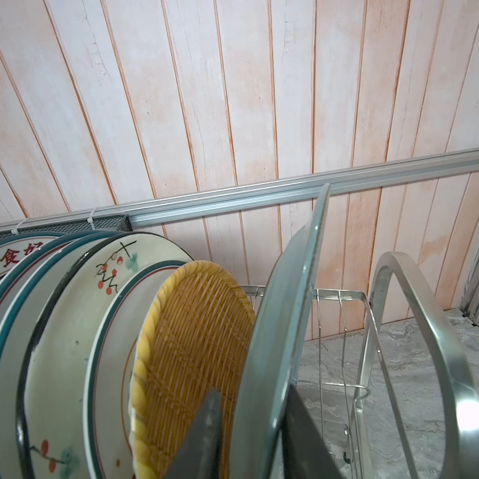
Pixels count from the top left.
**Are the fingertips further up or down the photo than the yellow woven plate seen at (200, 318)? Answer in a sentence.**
The fingertips are further down in the photo.

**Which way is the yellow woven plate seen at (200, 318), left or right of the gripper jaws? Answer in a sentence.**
Pretty sure it's left.

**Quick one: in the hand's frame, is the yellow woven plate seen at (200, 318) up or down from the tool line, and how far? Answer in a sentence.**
The gripper should go 2.2 inches down.

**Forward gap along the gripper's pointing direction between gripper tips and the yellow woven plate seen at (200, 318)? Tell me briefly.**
Looks like 4.2 inches.

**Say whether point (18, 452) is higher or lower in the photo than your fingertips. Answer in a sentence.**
Point (18, 452) is lower in the photo.

